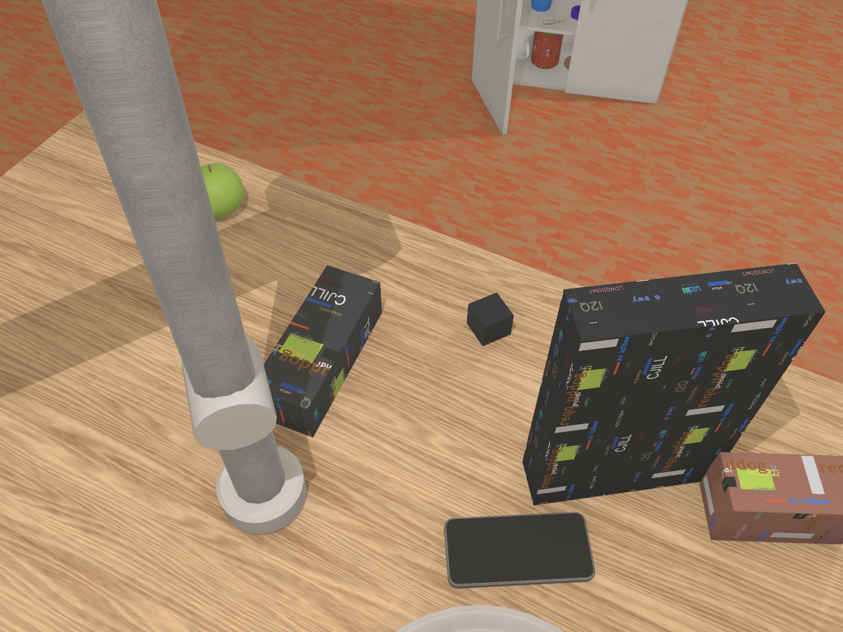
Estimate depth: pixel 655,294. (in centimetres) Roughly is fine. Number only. 59
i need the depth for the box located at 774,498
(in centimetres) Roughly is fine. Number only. 72
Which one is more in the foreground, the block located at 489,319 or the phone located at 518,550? phone
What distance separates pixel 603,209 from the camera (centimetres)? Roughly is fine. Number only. 210
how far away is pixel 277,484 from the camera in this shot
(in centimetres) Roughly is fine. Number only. 74
